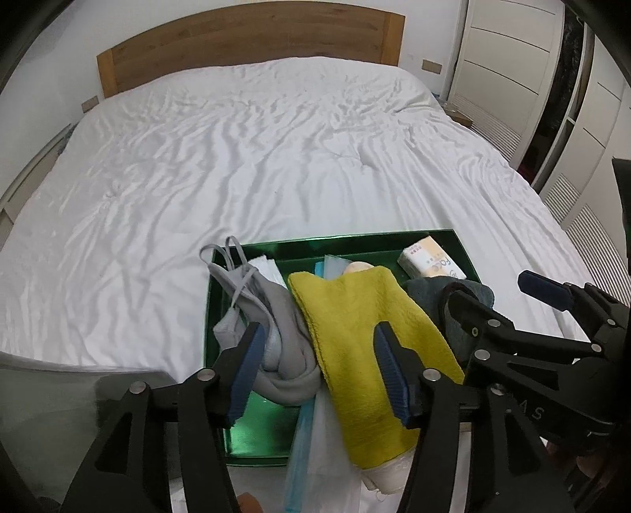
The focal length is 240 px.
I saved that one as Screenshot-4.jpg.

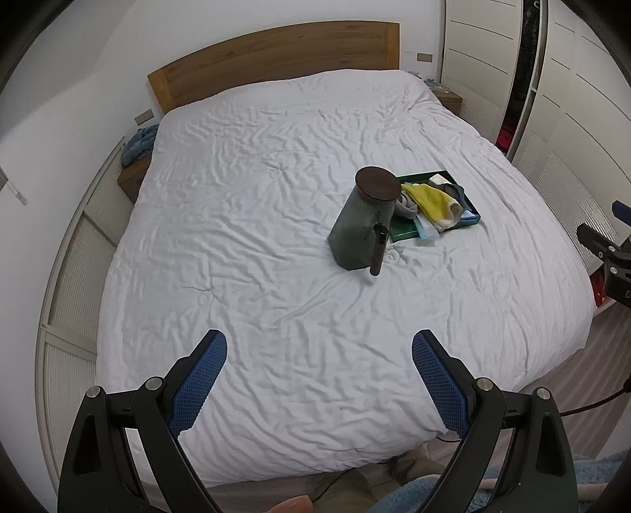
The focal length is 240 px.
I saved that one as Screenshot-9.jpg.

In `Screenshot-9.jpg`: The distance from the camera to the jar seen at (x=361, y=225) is 18.1 inches.
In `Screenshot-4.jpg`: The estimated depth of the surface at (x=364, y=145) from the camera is 17.9 inches.
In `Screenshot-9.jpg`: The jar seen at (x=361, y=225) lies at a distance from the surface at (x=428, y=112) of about 37.5 inches.
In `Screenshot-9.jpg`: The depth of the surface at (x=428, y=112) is 36.6 inches.
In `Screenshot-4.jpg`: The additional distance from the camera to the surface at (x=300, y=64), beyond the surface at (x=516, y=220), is 14.8 inches.
